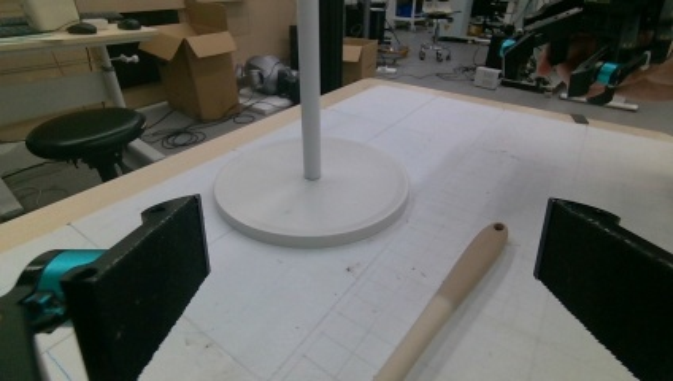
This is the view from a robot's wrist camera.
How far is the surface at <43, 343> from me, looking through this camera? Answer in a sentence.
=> From the viewpoint of this photo, the surface at <43, 343> is 21.1 cm away.
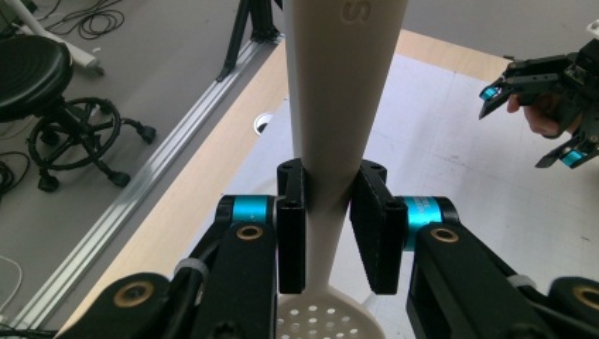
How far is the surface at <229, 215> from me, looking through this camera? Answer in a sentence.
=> From the viewpoint of this photo, the surface at <229, 215> is 8.1 cm away.
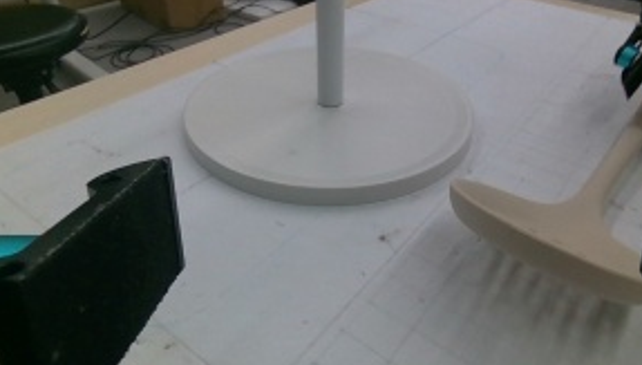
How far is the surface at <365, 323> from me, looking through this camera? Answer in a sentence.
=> From the viewpoint of this photo, the surface at <365, 323> is 21.4 cm away.
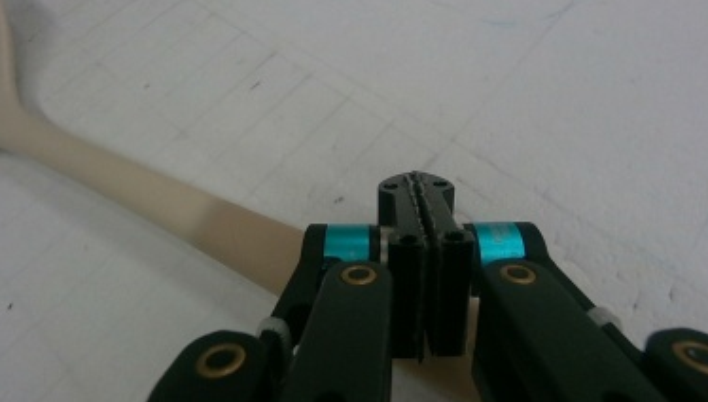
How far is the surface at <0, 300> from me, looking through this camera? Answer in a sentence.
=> From the viewpoint of this photo, the surface at <0, 300> is 12.7 cm away.
